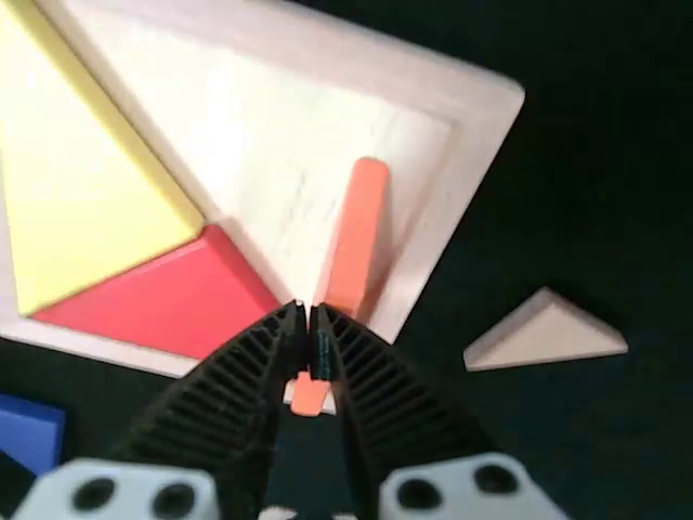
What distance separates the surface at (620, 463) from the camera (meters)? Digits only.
0.201
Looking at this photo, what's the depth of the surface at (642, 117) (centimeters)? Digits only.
11.8
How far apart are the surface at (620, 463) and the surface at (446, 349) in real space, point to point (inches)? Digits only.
4.0
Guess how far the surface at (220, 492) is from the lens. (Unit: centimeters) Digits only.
7.5
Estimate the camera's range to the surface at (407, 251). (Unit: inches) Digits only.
5.5
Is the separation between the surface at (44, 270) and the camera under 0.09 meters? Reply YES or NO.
NO.
